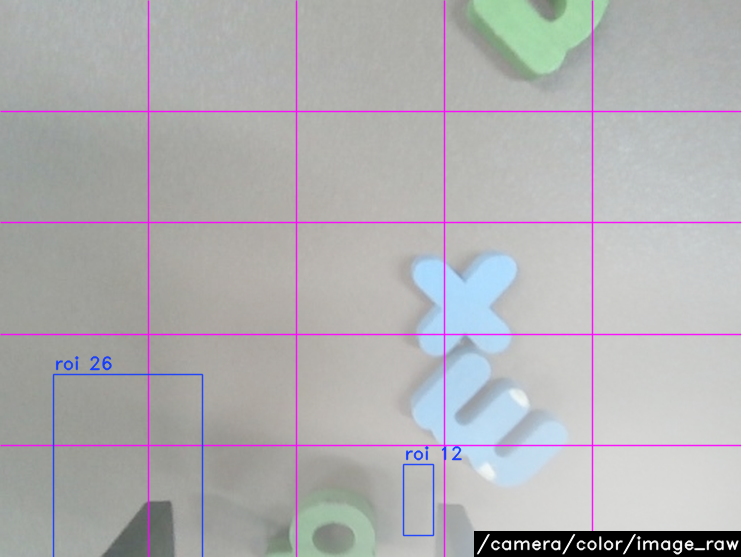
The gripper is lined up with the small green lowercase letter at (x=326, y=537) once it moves 0.7 centimetres right and 0.3 centimetres up.
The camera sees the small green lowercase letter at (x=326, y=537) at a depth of 16.2 centimetres.
